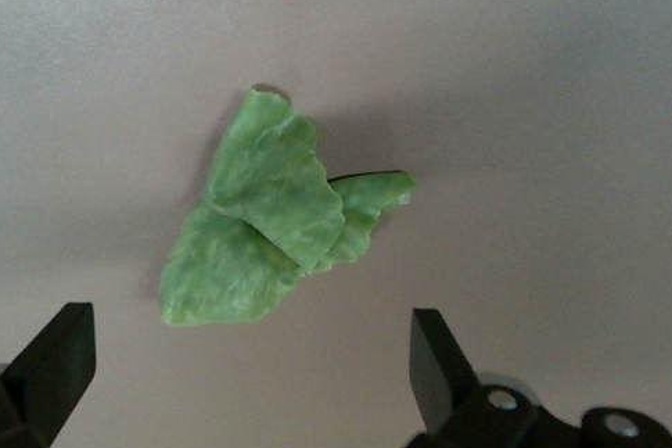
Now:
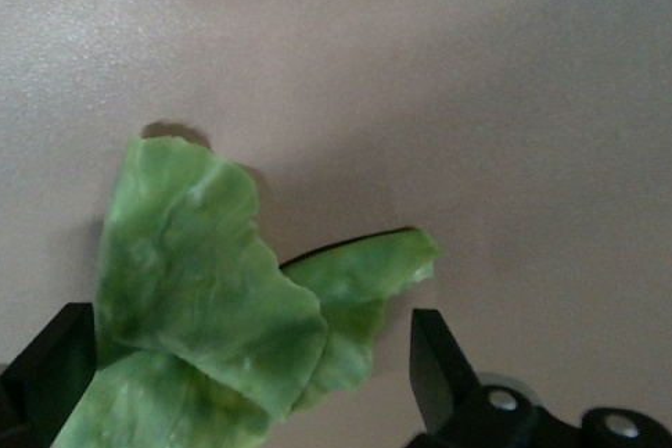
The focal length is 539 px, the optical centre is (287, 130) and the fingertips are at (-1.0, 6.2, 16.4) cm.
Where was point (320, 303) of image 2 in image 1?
[343, 205]
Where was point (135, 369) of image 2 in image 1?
[222, 231]
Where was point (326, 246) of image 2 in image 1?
[349, 175]
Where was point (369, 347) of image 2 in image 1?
[368, 234]
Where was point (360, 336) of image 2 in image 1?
[364, 227]
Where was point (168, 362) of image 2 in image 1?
[243, 230]
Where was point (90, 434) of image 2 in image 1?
[189, 267]
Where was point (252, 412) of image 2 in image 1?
[287, 270]
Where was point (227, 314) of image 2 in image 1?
[290, 201]
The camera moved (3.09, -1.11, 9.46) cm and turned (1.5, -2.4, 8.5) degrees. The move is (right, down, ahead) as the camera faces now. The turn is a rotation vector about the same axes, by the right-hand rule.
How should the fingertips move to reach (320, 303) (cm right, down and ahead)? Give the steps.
In image 1: (343, 205)
Lens distortion: small
Corrected for the turn = (343, 205) rotated by (-1.5, 2.4, -8.5) degrees = (378, 209)
Parallax in y = 209 − 303 = -94 px
Pixels from centre = 209 − 130 = 79 px
Depth = (focal length × move down − pixels from centre × move ahead) ÷ parallax = (539 × (-1.11) − 79 × 9.46) ÷ (-94) = (-598.29 − 747.34) ÷ (-94) = -1345.63 ÷ (-94) = 14.3 cm
Right of the camera = (x − centre x) × depth ÷ focal length = (320 − 287) × 14.3 ÷ 539 = 0.9 cm
Down from the camera = (y − centre y) × depth ÷ focal length = (303 − 130) × 14.3 ÷ 539 = 4.6 cm
From the fingertips = (right, down, depth) − fingertips = (0.9, 4.6, 14.3) − (-1.0, 6.2, 16.4) = (1.9, -1.6, -2.1) cm
If I closed now, would that point be between the fingertips? maybe
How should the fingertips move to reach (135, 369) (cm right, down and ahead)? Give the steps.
In image 1: (222, 231)
Lens distortion: small
Corrected for the turn = (222, 231) rotated by (-1.5, 2.4, -8.5) degrees = (261, 252)
Parallax in x = 261 − 135 = 126 px
Pixels from centre = 261 − 287 = -26 px
Depth = (focal length × move right − pixels from centre × move ahead) ÷ parallax = (539 × 3.09 − (-26) × 9.46) ÷ 126 = (1665.51 − (-245.96)) ÷ 126 = 1911.47 ÷ 126 = 15.2 cm
Right of the camera = (x − centre x) × depth ÷ focal length = (135 − 287) × 15.2 ÷ 539 = -4.3 cm
Down from the camera = (y − centre y) × depth ÷ focal length = (369 − 130) × 15.2 ÷ 539 = 6.7 cm
From the fingertips = (right, down, depth) − fingertips = (-4.3, 6.7, 15.2) − (-1.0, 6.2, 16.4) = (-3.3, 0.5, -1.2) cm
If I closed now, would that point be between the fingertips? maybe
